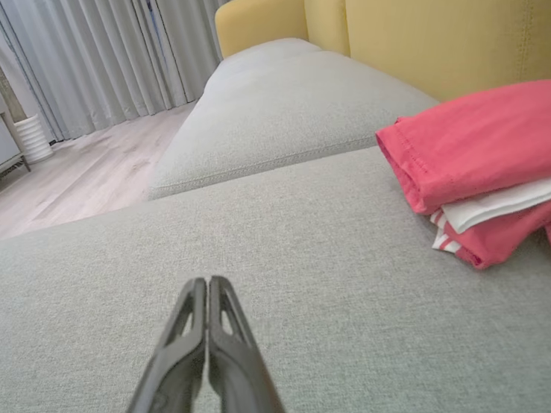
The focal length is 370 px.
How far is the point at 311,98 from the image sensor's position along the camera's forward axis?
78.1 centimetres

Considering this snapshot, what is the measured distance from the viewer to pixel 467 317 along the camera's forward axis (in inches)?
8.04

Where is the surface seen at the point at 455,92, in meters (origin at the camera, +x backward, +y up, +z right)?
(-0.701, 0.186, 0.291)

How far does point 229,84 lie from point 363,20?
1.467 ft

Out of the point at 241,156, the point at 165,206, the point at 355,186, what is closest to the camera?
the point at 355,186

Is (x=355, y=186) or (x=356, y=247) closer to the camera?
(x=356, y=247)

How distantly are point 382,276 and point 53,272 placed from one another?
0.956ft

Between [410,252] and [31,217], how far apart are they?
197.5 centimetres

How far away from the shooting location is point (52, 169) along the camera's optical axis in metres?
2.557

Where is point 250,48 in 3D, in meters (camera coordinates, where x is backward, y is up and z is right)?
(-2.635, 1.054, -0.185)

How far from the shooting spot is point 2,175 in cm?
276.7

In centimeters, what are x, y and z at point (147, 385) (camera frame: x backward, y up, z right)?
(-6.2, -3.4, -2.4)

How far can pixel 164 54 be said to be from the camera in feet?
11.313

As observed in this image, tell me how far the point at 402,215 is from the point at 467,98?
0.105 m

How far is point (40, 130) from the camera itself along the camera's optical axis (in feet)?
9.743

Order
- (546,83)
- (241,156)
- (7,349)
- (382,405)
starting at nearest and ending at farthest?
(382,405) < (7,349) < (546,83) < (241,156)

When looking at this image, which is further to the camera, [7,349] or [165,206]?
[165,206]

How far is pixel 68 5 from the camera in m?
3.205

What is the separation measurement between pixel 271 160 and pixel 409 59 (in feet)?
1.541

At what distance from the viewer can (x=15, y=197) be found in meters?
2.150

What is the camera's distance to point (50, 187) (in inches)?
84.04

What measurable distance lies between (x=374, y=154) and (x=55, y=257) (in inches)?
14.31

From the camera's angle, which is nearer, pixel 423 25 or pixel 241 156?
pixel 241 156
